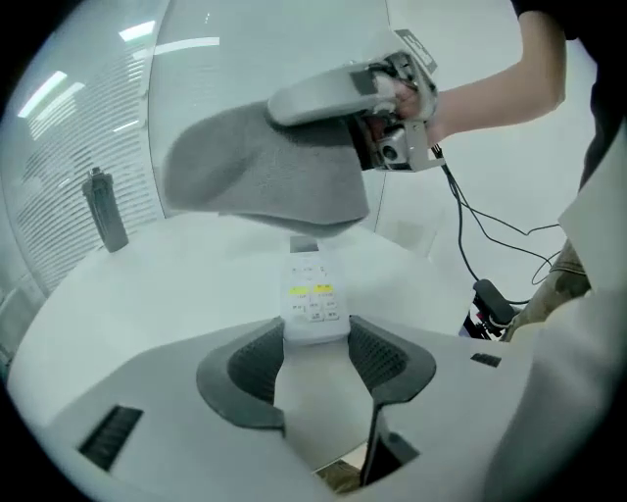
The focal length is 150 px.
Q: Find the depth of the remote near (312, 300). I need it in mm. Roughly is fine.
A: 103 mm
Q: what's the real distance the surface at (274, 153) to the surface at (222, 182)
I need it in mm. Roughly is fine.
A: 49 mm
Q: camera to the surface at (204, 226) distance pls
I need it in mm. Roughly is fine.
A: 297 mm
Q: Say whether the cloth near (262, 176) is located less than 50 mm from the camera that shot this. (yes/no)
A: no
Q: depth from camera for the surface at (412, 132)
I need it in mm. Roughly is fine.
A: 114 mm
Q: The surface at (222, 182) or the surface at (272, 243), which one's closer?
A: the surface at (222, 182)
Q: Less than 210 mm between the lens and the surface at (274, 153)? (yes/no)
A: yes
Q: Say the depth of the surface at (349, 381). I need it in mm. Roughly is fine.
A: 79 mm
